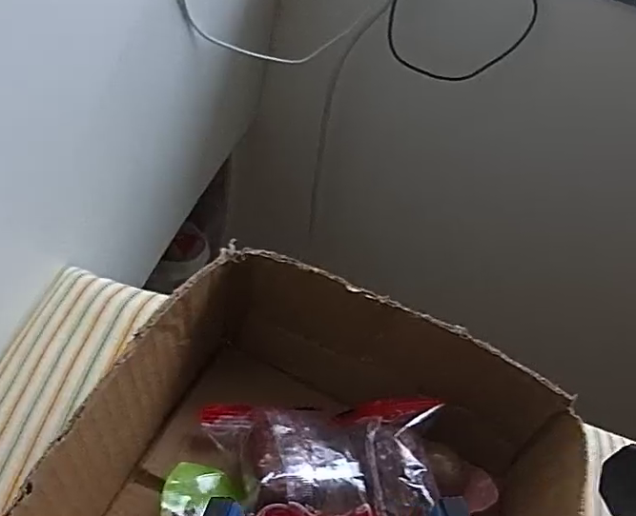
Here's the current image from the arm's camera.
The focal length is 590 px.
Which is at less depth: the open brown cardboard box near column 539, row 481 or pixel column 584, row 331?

the open brown cardboard box near column 539, row 481

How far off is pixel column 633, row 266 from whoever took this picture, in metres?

I'd say 0.651 metres.

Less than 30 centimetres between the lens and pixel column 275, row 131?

No.

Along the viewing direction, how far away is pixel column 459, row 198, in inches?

I'd estimate 25.9 inches.

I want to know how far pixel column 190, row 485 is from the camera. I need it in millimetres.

That's 206 millimetres.

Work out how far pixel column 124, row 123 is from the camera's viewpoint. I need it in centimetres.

Its depth is about 33.6 centimetres.

